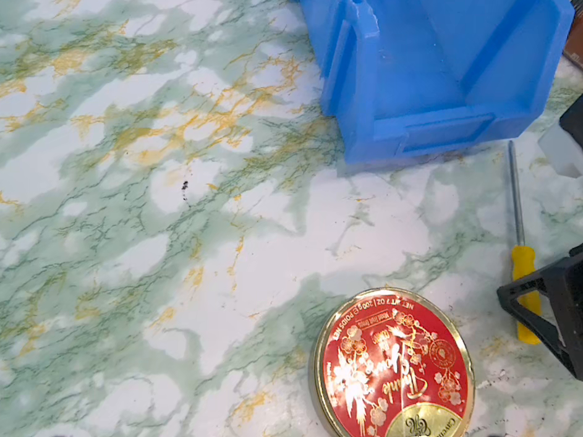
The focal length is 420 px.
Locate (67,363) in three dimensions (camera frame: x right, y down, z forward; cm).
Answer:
(-15.3, 9.2, 27.3)

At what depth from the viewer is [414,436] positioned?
0.811 ft

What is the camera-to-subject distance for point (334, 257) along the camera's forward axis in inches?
12.88

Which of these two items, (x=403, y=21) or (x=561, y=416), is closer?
(x=561, y=416)

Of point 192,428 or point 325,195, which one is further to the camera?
point 325,195

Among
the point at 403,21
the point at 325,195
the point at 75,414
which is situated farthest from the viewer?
the point at 403,21

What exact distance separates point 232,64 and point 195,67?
0.034 m

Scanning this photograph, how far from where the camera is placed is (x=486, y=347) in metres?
0.314

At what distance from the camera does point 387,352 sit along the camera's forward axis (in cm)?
26.4

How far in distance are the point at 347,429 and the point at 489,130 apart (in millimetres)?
243

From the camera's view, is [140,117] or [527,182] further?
[527,182]

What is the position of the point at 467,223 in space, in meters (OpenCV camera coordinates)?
(0.145, 0.004, 0.354)

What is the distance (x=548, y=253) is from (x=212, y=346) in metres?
0.278

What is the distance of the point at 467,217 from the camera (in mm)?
356

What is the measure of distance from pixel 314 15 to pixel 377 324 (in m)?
0.263

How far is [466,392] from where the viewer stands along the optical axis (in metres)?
0.261

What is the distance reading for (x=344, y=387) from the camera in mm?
253

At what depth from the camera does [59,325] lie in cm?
28.2

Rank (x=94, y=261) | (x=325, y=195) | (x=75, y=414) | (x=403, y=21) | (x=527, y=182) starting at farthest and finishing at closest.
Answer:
1. (x=403, y=21)
2. (x=527, y=182)
3. (x=325, y=195)
4. (x=94, y=261)
5. (x=75, y=414)

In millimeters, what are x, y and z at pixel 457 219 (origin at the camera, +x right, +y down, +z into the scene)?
(137, 1, 354)

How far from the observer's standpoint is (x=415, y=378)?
0.261 metres

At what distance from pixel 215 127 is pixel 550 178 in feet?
0.977

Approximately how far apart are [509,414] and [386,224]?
0.151 m
